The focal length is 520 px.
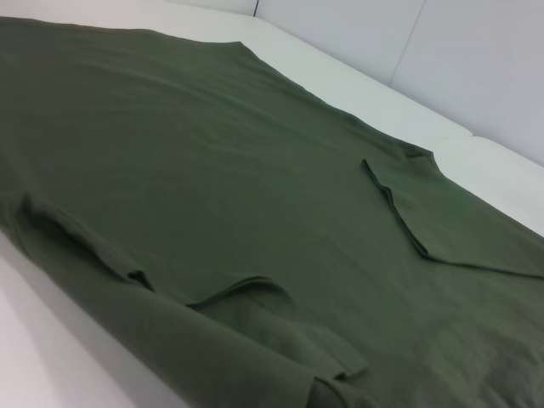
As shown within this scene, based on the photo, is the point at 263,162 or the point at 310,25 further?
the point at 310,25

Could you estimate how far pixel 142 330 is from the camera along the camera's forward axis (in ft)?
0.847

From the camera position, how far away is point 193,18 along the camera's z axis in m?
0.960

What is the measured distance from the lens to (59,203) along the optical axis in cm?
33.8

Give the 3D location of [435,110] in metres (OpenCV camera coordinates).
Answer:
(0.303, -0.175, 0.932)

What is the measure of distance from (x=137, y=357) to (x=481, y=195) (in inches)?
18.81

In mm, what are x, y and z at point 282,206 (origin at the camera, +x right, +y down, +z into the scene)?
(13, -1, 427)

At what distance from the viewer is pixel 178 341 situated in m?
0.255

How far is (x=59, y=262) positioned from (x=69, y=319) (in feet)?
0.133

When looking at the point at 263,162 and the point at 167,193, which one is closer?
the point at 167,193

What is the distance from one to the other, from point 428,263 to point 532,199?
0.315 m

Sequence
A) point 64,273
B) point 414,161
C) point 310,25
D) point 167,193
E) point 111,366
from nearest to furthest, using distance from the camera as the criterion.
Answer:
point 111,366 < point 64,273 < point 167,193 < point 414,161 < point 310,25

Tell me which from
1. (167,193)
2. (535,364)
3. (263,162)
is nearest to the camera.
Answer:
(535,364)

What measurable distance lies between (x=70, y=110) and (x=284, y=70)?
0.444m

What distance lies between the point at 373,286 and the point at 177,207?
151mm

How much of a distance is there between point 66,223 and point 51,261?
0.043 m

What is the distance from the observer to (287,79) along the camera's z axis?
77.1cm

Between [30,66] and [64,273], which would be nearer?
[64,273]

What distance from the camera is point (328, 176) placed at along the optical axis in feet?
1.675

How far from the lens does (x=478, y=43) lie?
0.870 metres

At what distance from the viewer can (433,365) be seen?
1.013 ft

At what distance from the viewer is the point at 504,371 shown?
0.323 m

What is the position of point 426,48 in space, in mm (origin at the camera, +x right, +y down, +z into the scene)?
(286, -284, 933)
